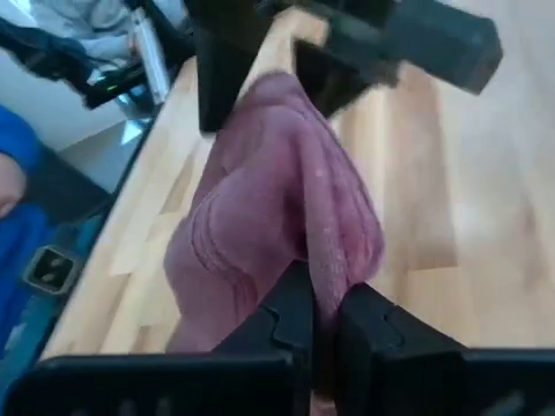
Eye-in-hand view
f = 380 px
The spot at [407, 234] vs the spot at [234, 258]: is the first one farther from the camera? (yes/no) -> Yes.
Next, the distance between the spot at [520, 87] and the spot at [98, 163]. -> ~350.6cm.
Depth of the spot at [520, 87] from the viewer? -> ~27.1cm.
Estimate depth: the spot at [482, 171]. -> ~24.8cm.
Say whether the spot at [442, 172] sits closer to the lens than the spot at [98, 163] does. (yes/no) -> Yes.
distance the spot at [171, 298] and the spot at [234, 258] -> ~24.2cm.
